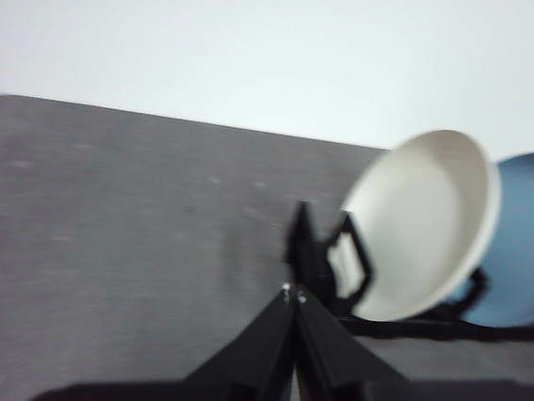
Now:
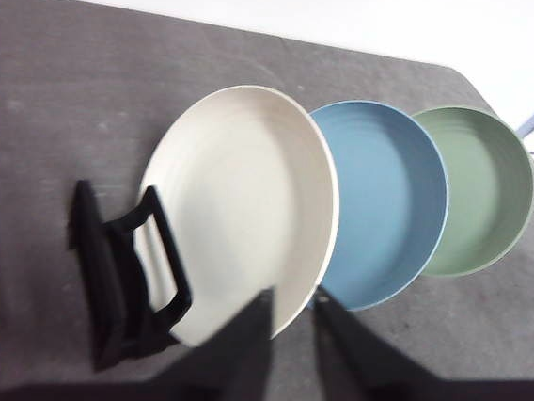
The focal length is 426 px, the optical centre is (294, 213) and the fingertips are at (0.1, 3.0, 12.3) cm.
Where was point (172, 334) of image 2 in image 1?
[353, 314]
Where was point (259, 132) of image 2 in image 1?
[438, 169]
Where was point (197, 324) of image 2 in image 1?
[375, 313]
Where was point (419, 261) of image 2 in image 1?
out of view
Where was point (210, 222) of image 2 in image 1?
[392, 240]
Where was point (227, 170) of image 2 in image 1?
[408, 200]
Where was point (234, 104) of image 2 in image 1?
[421, 148]
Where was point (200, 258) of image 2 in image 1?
[381, 265]
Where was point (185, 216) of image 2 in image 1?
[375, 233]
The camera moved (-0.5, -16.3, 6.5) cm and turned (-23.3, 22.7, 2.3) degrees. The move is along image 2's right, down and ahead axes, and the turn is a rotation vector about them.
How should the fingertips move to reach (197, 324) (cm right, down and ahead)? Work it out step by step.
Match in image 1: (375, 313)
Lens distortion: small
Without the rotation = (375, 313) rotated by (23.3, -22.7, -2.3) degrees = (202, 135)
Disparity in y = 135 - 324 = -189 px
Pixels from centre = 135 - 213 = -78 px
Depth = (focal length · move down - pixels from centre · move ahead) / disparity = (426 · (-16.3) - (-78) · 6.5) / (-189) = (-6943.8 - (-507)) / (-189) = -6436.8 / (-189) = 34.1 cm
Right of the camera ≈ -7.6 cm
Down from the camera ≈ 8.8 cm
From the fingertips = (right, down, depth) - fingertips = (-7.6, 8.8, 34.1) - (0.1, 3.0, 12.3) = (-7.7, 5.8, 21.8) cm
Between the fingers? no
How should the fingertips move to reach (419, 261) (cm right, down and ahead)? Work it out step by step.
Match in image 1: out of view, so can't triangulate
Depth by eye ≈ 35.0 cm
Right of the camera = (x - centre x) · depth / focal length = (419 - 294) · 35.0 / 426 = 10.3 cm
Down from the camera = (y - centre y) · depth / focal length = (261 - 213) · 35.0 / 426 = 3.9 cm
From the fingertips = (right, down, depth) - fingertips = (10.3, 3.9, 35.0) - (0.1, 3.0, 12.3) = (10.2, 0.9, 22.7) cm
Between the fingers? no
